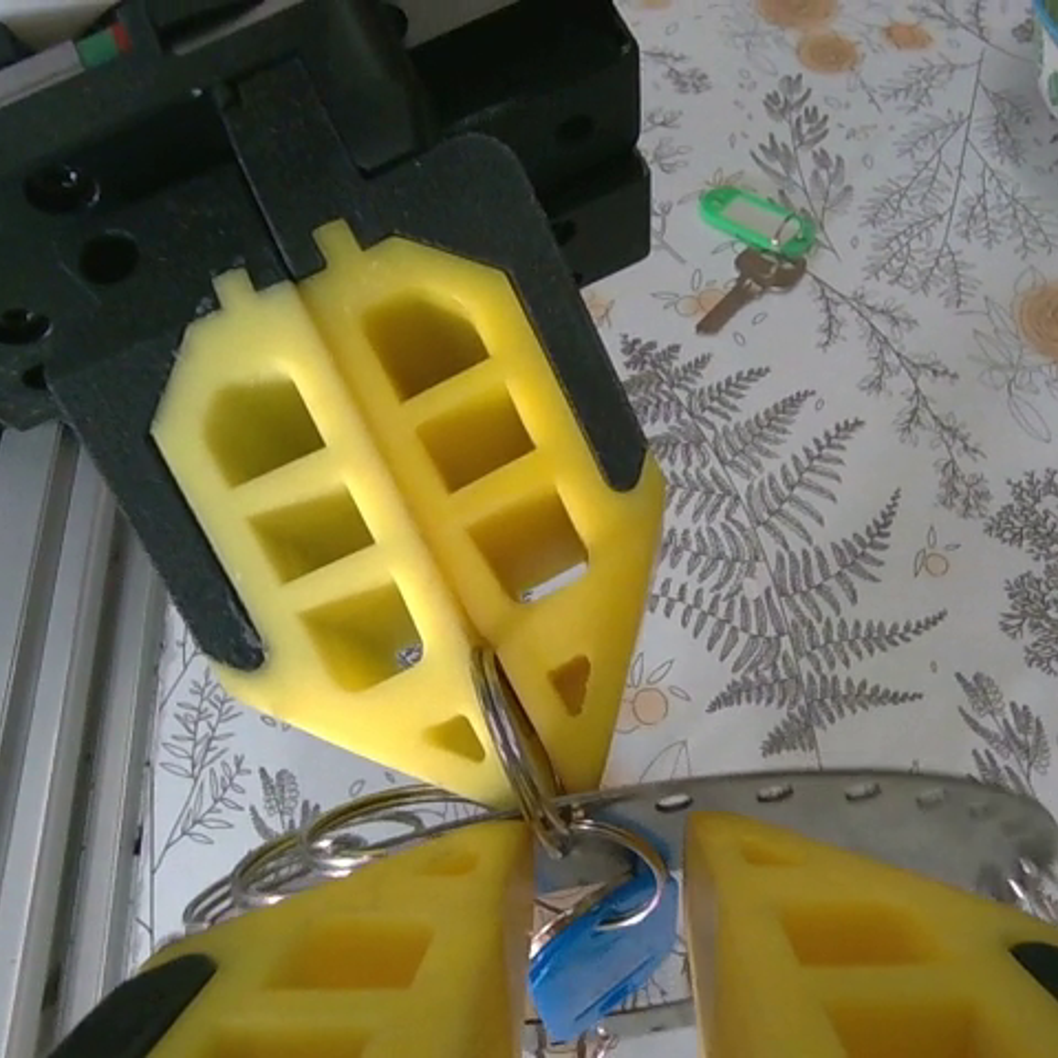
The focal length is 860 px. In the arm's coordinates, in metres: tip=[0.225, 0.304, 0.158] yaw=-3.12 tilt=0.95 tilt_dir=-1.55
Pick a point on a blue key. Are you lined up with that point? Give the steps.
Blue key: at (587, 968)
Spot straight below the gripper: (609, 871)
Gap right in the image ≈ -0.002 m
Gap up in the image ≈ -0.010 m
Image right, in the arm's axes = (cos(yaw), sin(yaw)) = (cos(-3.12), sin(-3.12)) = (-1.000, -0.022)
Image up, in the arm's axes = (-sin(yaw), cos(yaw)) = (0.022, -1.000)
Move = gap right × image right + gap up × image up = -0.002 × (-1.000, -0.022) + (-0.010) × (0.022, -1.000) = (0.002, 0.010) m
New position = tip + move = (0.225, 0.304) + (0.002, 0.010) = (0.227, 0.314) m
Distance to move = √(0.002² + 0.010²) = 0.010 m
Lined up (within 0.02 m)? 0.010 < 0.02, so yes
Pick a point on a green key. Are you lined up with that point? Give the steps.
Green key: at (759, 221)
Spot straight below the gripper: (609, 871)
Gap right in the image ≈ 0.066 m
Gap up in the image ≈ 0.257 m
Image right, in the arm's axes = (cos(yaw), sin(yaw)) = (cos(-3.12), sin(-3.12)) = (-1.000, -0.022)
Image up, in the arm's axes = (-sin(yaw), cos(yaw)) = (0.022, -1.000)
Move = gap right × image right + gap up × image up = 0.066 × (-1.000, -0.022) + 0.257 × (0.022, -1.000) = (-0.060, -0.258) m
New position = tip + move = (0.225, 0.304) + (-0.060, -0.258) = (0.165, 0.046) m
Distance to move = √((-0.060)² + (-0.258)²) = 0.265 m
Lined up (within 0.02 m)? 0.265 ≥ 0.02, so no
